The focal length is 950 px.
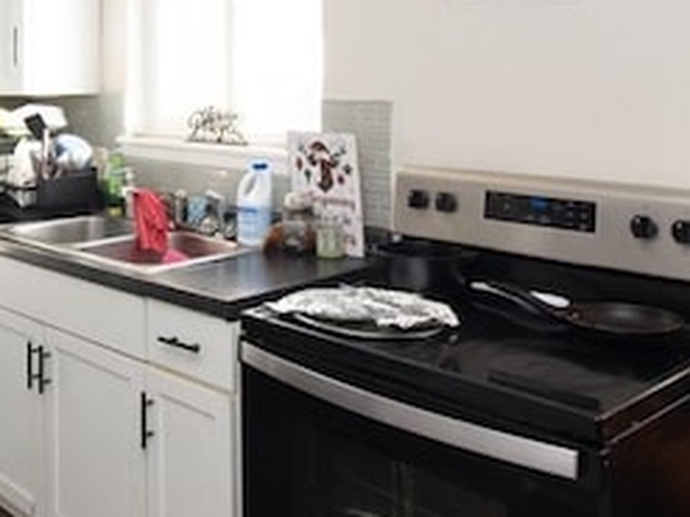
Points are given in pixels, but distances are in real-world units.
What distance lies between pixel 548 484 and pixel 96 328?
1249 millimetres

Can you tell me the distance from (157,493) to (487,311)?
884mm

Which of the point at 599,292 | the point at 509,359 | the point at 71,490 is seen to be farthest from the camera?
the point at 71,490

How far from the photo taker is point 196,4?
3.07 meters

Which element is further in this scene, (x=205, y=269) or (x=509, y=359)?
(x=205, y=269)

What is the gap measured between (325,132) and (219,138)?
516 millimetres

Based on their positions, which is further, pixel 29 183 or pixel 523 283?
pixel 29 183

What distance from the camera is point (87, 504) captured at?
2509 mm

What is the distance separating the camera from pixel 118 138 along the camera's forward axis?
3286 mm

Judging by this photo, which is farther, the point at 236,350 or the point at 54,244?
the point at 54,244

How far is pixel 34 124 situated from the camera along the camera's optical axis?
314 cm

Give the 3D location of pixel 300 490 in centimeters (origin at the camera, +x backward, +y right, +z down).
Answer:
(-196, -10, 46)

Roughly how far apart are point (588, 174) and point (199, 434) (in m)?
1.03

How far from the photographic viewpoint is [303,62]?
282 cm

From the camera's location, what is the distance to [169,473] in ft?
7.44

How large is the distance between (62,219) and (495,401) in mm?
1827

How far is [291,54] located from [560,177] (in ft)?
3.09

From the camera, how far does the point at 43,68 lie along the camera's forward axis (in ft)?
10.2

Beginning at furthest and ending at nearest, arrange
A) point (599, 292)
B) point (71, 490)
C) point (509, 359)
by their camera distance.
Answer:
point (71, 490) > point (599, 292) > point (509, 359)

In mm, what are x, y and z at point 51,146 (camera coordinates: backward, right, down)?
(-3086, -989, -376)

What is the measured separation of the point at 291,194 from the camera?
8.64 ft

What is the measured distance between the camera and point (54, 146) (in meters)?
3.10

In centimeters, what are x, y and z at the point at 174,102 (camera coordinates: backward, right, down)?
(-318, -58, -53)
